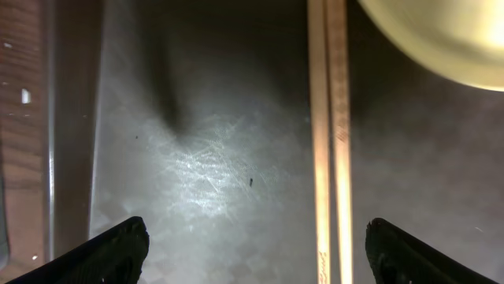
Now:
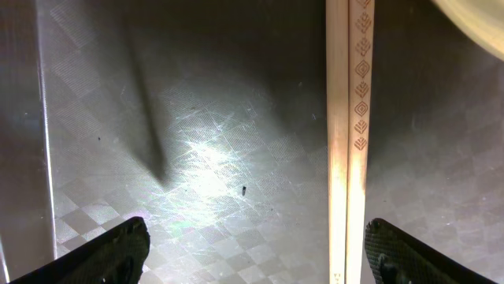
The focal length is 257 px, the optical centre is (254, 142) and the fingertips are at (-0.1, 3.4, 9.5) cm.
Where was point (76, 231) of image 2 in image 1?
[108, 218]
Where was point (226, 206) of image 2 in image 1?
[235, 197]
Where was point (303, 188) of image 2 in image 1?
[300, 180]
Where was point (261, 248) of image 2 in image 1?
[265, 236]
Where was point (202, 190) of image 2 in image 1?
[217, 181]
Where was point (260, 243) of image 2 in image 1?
[264, 231]
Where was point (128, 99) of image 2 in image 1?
[161, 105]
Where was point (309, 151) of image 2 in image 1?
[305, 147]
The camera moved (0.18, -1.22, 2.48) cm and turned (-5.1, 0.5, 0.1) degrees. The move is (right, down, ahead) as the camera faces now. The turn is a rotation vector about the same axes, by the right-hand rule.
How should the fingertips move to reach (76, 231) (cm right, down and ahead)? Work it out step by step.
Match in image 1: (108, 218)
Lens distortion: small
Without the rotation = (108, 218) rotated by (5.1, -0.5, -0.1) degrees = (108, 194)
Shift in y = 194 - 231 = -37 px
Pixels from centre = 194 - 142 = 52 px
Depth = (focal length * move down - pixels from centre * move ahead) / shift = (257 * (-1.22) - 52 * 2.48) / (-37) = (-313.54 - 128.96) / (-37) = -442.5 / (-37) = 12.0 cm
Right of the camera = (x - centre x) * depth / focal length = (76 - 254) * 12.0 / 257 = -8.3 cm
Down from the camera = (y - centre y) * depth / focal length = (231 - 142) * 12.0 / 257 = 4.2 cm
Offset = (right, down, depth) - fingertips = (-8.3, 4.2, 12.0) - (-0.1, 3.4, 9.5) = (-8.2, 0.8, 2.5) cm
Between the fingers? no
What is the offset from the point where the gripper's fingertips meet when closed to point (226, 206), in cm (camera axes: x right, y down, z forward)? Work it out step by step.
Match in image 1: (235, 197)
Lens distortion: small
Without the rotation = (235, 197) rotated by (5.1, -0.5, -0.1) degrees = (233, 174)
Shift in y = 174 - 206 = -32 px
Pixels from centre = 174 - 142 = 32 px
Depth = (focal length * move down - pixels from centre * move ahead) / shift = (257 * (-1.22) - 32 * 2.48) / (-32) = (-313.54 - 79.36) / (-32) = -392.9 / (-32) = 12.3 cm
Right of the camera = (x - centre x) * depth / focal length = (226 - 254) * 12.3 / 257 = -1.3 cm
Down from the camera = (y - centre y) * depth / focal length = (206 - 142) * 12.3 / 257 = 3.1 cm
Offset = (right, down, depth) - fingertips = (-1.3, 3.1, 12.3) - (-0.1, 3.4, 9.5) = (-1.2, -0.3, 2.8) cm
Between the fingers? no
